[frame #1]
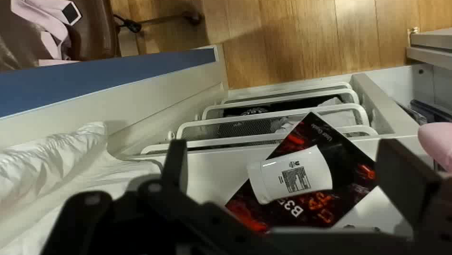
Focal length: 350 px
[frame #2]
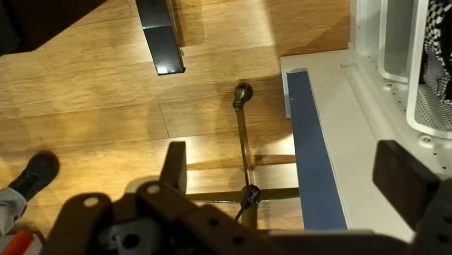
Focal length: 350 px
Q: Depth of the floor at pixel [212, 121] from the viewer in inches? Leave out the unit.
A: 41
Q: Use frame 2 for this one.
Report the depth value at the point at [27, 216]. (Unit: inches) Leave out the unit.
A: 53
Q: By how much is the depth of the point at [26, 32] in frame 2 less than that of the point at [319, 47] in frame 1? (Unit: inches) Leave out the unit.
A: 37
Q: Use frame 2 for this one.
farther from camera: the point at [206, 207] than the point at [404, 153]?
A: Nope.
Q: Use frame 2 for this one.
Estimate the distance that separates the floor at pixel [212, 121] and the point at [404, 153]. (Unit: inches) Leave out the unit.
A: 36
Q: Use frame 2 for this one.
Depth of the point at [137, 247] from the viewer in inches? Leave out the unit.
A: 5
